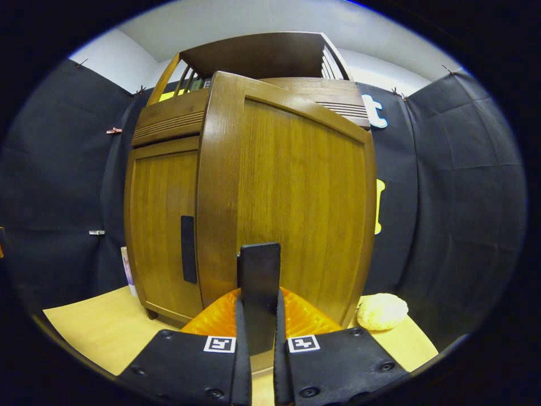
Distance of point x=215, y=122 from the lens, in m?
0.125 meters
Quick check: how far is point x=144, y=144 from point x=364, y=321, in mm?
865 millimeters
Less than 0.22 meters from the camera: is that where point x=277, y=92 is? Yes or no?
Yes
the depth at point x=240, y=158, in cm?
14.1 centimeters
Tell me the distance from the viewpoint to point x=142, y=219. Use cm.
34.2 centimeters
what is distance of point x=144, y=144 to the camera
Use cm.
35.2 centimeters
